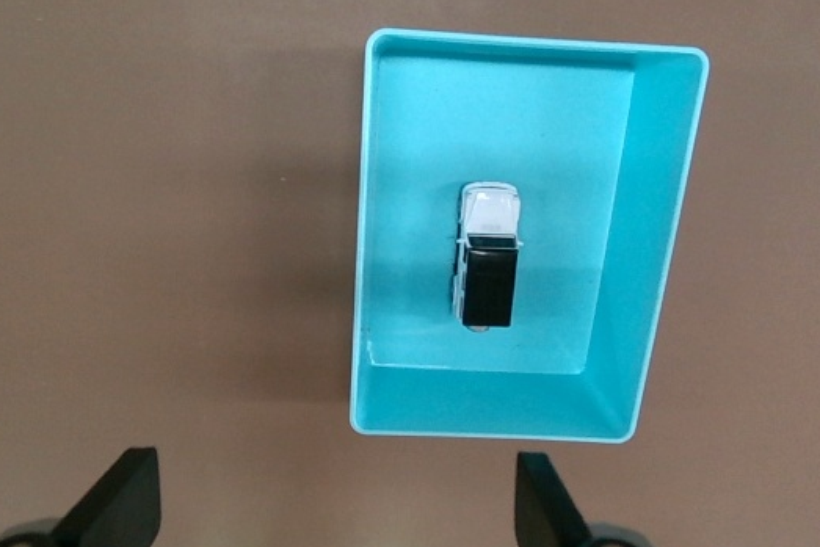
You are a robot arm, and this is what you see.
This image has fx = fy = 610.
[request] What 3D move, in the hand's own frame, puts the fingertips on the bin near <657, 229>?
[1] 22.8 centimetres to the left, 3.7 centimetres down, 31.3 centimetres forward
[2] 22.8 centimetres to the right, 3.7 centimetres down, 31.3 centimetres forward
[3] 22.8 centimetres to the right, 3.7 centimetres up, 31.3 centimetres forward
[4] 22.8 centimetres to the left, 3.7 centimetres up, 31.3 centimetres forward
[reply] [3]
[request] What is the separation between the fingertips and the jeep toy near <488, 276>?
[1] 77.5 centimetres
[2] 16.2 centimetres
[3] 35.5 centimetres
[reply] [3]
